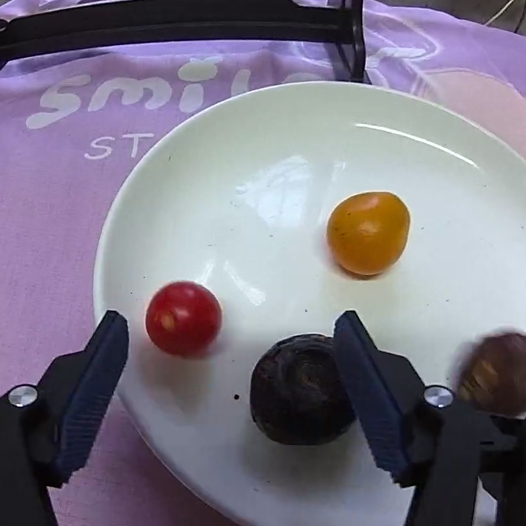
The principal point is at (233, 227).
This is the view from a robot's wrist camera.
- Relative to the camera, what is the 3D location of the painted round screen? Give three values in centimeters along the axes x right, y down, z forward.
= -6.9, -17.3, 28.7
